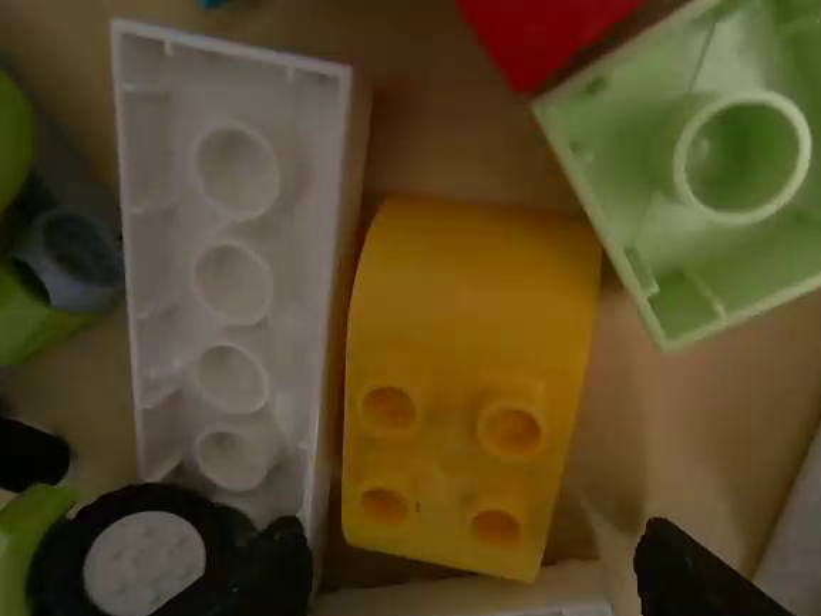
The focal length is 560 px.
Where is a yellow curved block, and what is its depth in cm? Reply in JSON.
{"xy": [461, 329], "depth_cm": 7.1}
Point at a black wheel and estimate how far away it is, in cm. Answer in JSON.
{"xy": [137, 562], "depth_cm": 8.4}
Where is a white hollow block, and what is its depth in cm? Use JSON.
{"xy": [234, 271], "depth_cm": 8.2}
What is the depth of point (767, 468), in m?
0.10
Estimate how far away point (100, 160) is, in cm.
9.0
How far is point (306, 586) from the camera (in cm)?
9.3
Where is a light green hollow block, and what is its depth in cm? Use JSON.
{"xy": [734, 155], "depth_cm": 6.5}
